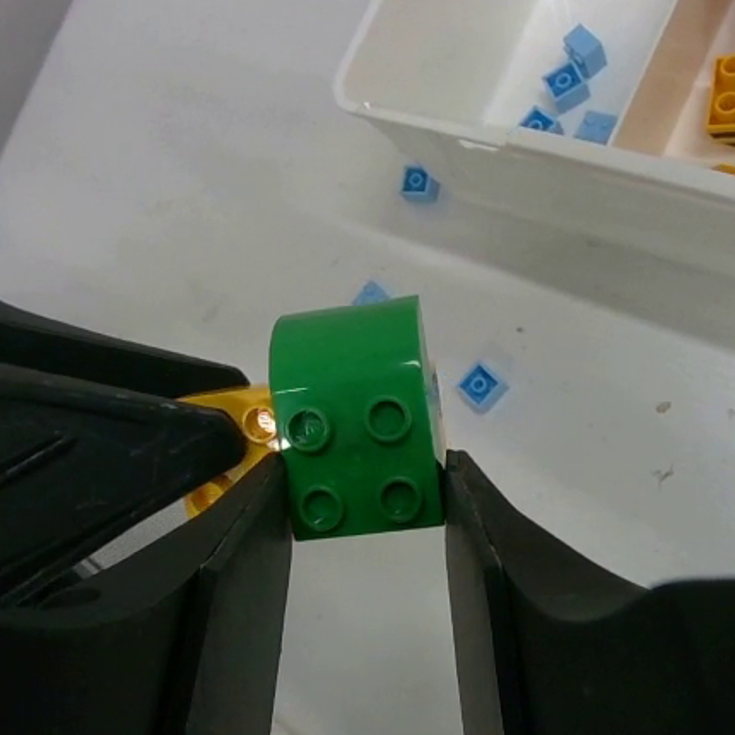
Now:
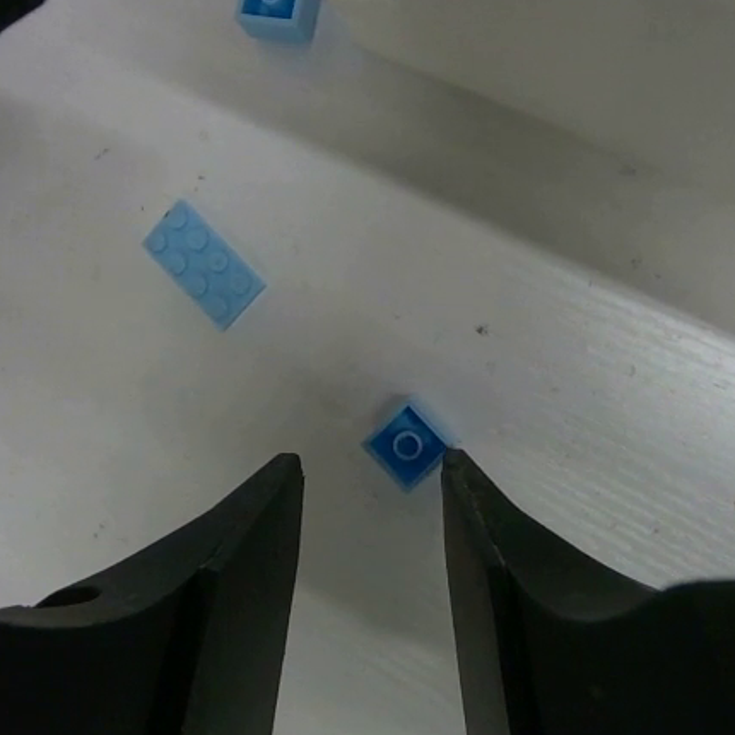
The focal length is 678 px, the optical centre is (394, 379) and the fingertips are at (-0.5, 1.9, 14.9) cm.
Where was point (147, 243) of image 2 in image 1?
[355, 301]
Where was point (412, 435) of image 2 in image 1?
[481, 379]
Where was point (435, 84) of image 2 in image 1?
[495, 214]
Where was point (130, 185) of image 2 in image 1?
[347, 275]
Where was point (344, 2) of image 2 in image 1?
[450, 183]
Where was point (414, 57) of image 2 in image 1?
[487, 202]
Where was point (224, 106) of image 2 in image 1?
[394, 234]
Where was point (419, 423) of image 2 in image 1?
[485, 373]
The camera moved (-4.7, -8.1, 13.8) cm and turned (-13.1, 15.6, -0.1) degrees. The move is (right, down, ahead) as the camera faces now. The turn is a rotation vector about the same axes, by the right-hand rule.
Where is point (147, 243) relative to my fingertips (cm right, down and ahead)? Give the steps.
Same point in image 1: (355, 301)
Lens distortion: small
Without the rotation = (355, 301) rotated by (13.1, -15.6, 0.1) degrees = (153, 126)
Parallax in y = 126 - 243 = -117 px
Pixels from centre = 126 - 379 = -253 px
Depth = (focal length * move down - pixels from centre * move ahead) / parallax = (678 * (-8.1) - (-253) * 13.8) / (-117) = (-5491.8 - (-3491.4)) / (-117) = -2000.4 / (-117) = 17.1 cm
Right of the camera = (x - centre x) * depth / focal length = (147 - 394) * 17.1 / 678 = -6.2 cm
Down from the camera = (y - centre y) * depth / focal length = (243 - 379) * 17.1 / 678 = -3.4 cm
Offset = (right, down, depth) - fingertips = (-6.2, -3.4, 17.1) - (-0.5, 1.9, 14.9) = (-5.7, -5.3, 2.2) cm
Between the fingers? no
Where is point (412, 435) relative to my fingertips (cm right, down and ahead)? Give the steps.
Same point in image 1: (481, 379)
Lens distortion: small
Without the rotation = (481, 379) rotated by (13.1, -15.6, 0.1) degrees = (294, 220)
Parallax in y = 220 - 435 = -215 px
Pixels from centre = 220 - 379 = -159 px
Depth = (focal length * move down - pixels from centre * move ahead) / parallax = (678 * (-8.1) - (-159) * 13.8) / (-215) = (-5491.8 - (-2194.2)) / (-215) = -3297.6 / (-215) = 15.3 cm
Right of the camera = (x - centre x) * depth / focal length = (412 - 394) * 15.3 / 678 = 0.4 cm
Down from the camera = (y - centre y) * depth / focal length = (435 - 379) * 15.3 / 678 = 1.3 cm
Offset = (right, down, depth) - fingertips = (0.4, 1.3, 15.3) - (-0.5, 1.9, 14.9) = (0.9, -0.6, 0.4) cm
Between the fingers? maybe
